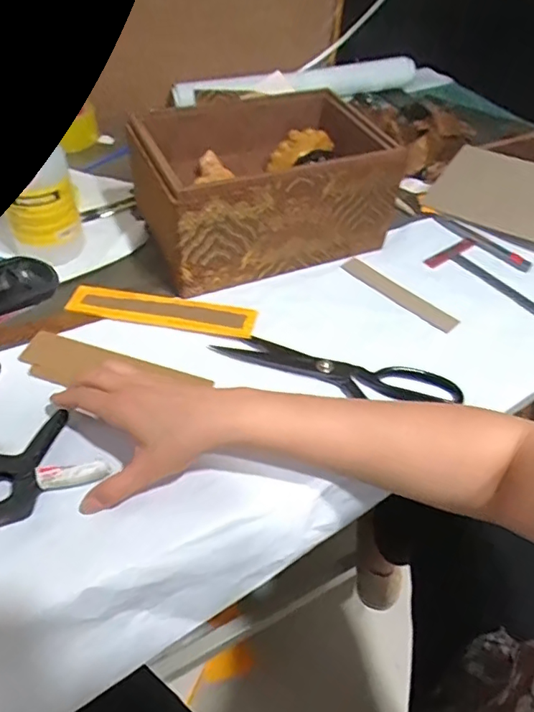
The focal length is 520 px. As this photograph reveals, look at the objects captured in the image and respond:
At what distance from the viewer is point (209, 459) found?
445mm

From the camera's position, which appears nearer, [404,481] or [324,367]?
[404,481]

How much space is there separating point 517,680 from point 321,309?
22.76 inches

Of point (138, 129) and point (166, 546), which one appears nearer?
point (166, 546)

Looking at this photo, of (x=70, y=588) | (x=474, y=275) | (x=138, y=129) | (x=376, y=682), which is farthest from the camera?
(x=376, y=682)

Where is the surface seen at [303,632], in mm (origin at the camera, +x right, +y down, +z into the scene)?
(71, 531, 994)

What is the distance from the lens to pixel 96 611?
377 mm

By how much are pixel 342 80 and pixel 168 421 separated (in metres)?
0.86

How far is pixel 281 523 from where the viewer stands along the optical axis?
437mm

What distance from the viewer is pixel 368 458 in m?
0.39

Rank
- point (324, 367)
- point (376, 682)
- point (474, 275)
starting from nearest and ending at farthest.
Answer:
point (324, 367), point (474, 275), point (376, 682)

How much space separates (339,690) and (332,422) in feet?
2.68

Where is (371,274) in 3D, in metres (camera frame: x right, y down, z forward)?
(0.128, -0.100, 0.634)

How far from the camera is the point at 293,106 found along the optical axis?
690 mm

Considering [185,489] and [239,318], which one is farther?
[239,318]

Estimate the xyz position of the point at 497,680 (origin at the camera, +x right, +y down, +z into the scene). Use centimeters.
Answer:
(19.9, 28.1, 44.8)

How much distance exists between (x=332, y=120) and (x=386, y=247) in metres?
0.18

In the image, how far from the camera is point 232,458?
0.45m

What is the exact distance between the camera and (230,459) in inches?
17.67

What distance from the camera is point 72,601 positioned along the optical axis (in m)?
0.37

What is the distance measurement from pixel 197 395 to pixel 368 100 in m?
0.75

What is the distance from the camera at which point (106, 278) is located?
603mm

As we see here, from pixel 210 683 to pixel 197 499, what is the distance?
28.44 inches
